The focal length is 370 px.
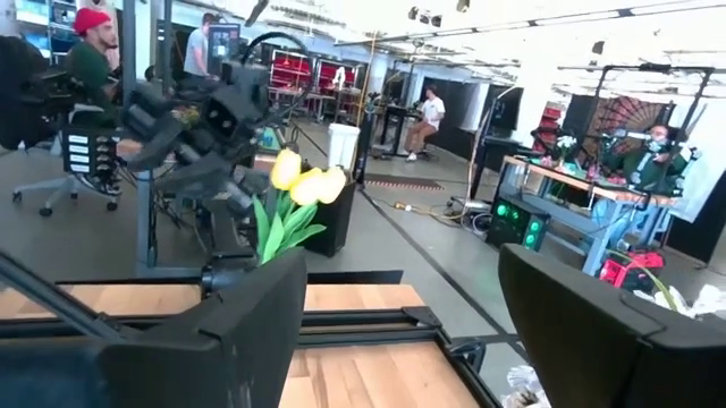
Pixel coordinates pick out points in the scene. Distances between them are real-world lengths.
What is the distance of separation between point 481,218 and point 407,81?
225.2 centimetres

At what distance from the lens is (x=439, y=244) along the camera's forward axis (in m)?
3.303

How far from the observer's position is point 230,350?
6.0cm

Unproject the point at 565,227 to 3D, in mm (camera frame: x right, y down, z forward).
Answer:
(1856, 227, 3324)

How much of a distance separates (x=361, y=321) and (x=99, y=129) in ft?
5.547

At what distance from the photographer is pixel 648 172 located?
288.1 cm

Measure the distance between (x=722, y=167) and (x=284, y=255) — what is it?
4.511 meters

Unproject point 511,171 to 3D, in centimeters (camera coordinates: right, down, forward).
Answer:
(145.1, -29.9, 355.8)

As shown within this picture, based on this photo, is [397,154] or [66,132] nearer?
[66,132]

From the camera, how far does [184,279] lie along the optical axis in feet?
2.366

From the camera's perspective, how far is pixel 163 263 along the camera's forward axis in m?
2.153

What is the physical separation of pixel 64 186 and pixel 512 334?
137.82 inches

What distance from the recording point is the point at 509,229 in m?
3.372

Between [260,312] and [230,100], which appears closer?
[260,312]

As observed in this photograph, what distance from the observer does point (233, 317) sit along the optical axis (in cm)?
6.4

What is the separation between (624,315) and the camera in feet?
0.209

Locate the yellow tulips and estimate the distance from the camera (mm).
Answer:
[302, 180], 428 mm

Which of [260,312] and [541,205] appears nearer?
[260,312]
